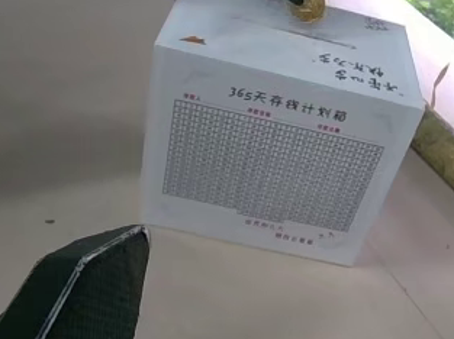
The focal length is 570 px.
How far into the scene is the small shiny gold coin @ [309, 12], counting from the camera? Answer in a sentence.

Looking through the camera, the small shiny gold coin @ [309, 12] is about 0.445 m away.

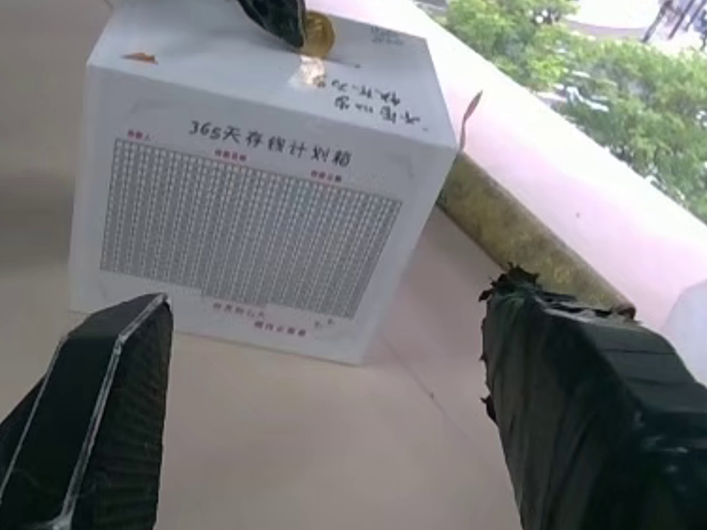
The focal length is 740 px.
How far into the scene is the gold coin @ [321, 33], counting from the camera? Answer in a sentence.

Looking through the camera, the gold coin @ [321, 33] is about 0.436 m away.

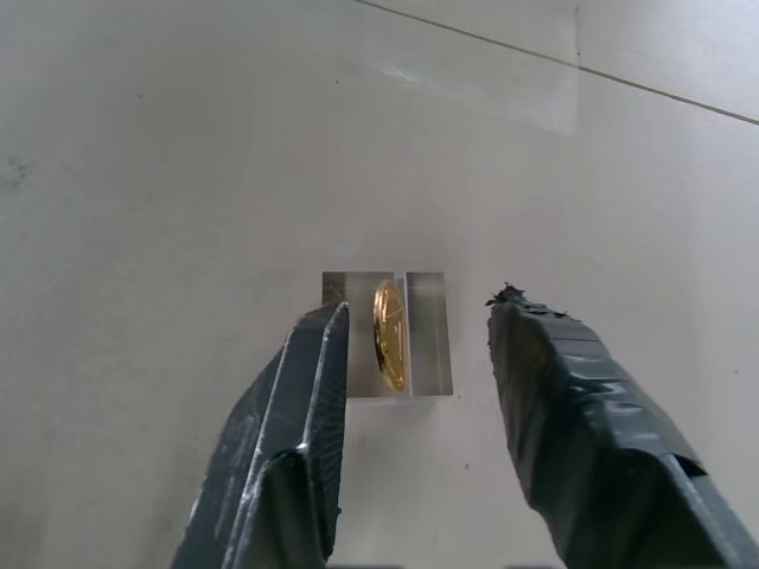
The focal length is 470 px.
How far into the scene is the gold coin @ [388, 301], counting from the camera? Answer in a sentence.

Looking through the camera, the gold coin @ [388, 301] is about 0.129 m away.

